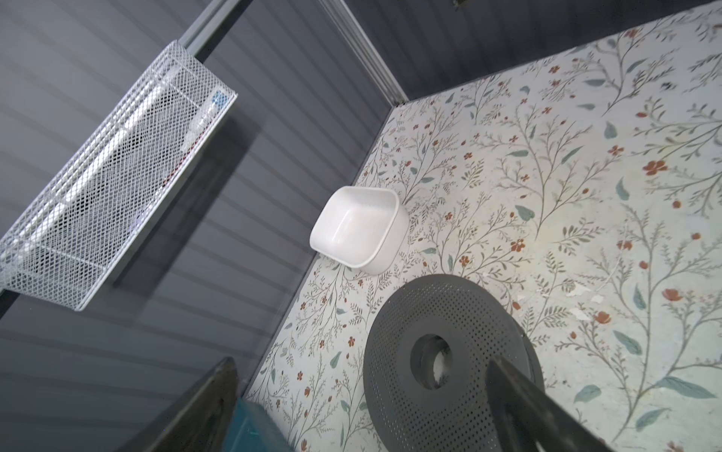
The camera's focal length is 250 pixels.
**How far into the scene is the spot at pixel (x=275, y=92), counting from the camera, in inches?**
Somewhere near 24.0 inches.

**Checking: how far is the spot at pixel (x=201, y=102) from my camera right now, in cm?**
Around 43.7 centimeters.

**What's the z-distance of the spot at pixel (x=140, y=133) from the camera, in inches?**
Roughly 15.8 inches from the viewpoint.

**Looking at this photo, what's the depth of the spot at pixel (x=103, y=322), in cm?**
I'd estimate 46.5 centimeters.

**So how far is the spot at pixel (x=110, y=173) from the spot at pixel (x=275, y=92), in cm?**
I'd say 36.4 centimeters.

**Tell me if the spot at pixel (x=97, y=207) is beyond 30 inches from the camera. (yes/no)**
No

